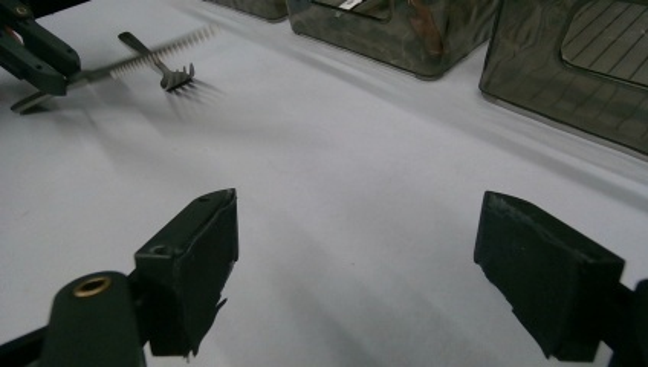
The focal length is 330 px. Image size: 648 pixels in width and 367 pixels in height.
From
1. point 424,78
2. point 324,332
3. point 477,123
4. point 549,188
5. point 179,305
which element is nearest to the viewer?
point 179,305

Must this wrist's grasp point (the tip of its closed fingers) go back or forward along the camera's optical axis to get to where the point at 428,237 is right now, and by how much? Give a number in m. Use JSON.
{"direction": "forward", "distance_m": 0.029}

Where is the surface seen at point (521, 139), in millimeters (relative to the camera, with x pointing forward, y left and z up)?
(168, -101, 23)

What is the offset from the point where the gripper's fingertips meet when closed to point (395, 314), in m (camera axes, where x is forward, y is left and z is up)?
(0.011, -0.018, -0.040)

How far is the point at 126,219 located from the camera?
6.92 inches

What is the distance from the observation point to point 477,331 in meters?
0.115

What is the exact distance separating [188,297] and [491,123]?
173mm

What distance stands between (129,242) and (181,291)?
123mm

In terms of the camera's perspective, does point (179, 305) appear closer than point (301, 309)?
Yes

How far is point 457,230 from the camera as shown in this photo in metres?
0.141

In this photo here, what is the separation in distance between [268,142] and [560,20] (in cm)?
15.3

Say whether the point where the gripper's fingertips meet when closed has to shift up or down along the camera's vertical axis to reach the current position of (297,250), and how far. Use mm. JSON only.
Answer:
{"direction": "down", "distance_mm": 21}

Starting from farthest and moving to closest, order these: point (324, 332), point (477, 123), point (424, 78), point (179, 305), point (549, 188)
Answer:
point (424, 78), point (477, 123), point (549, 188), point (324, 332), point (179, 305)

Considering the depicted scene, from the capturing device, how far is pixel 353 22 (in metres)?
0.228

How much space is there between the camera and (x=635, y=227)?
13.0 cm

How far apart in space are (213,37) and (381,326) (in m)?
0.298

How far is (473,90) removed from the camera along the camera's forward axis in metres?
0.199

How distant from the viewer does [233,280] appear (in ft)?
0.467

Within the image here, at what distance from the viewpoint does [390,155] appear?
0.578ft

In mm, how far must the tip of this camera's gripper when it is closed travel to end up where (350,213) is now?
44

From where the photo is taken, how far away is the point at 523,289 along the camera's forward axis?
77 mm

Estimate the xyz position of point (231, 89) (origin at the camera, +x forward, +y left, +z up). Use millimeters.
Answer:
(245, 68, 71)

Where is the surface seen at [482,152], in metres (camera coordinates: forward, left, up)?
(0.167, -0.081, 0.017)

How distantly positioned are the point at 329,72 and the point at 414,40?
0.064 meters

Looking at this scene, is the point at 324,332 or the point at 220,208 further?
the point at 324,332

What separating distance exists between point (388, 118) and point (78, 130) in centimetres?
22.2

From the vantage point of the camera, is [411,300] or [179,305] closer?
[179,305]
